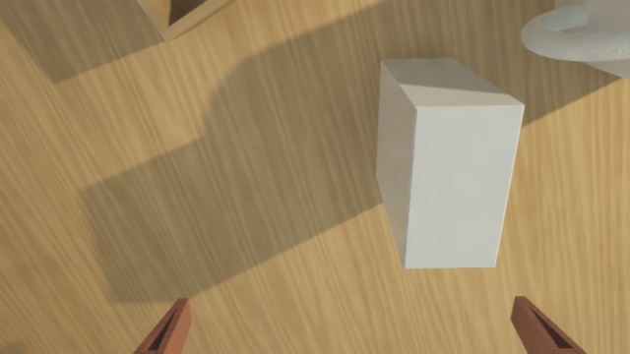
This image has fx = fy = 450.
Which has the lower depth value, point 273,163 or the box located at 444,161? The box located at 444,161
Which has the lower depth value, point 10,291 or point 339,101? Point 339,101
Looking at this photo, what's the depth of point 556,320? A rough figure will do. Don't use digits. Thirty-two centimetres
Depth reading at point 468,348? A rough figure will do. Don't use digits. Thirty-three centimetres
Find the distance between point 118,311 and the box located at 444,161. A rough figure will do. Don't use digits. Twenty-six centimetres
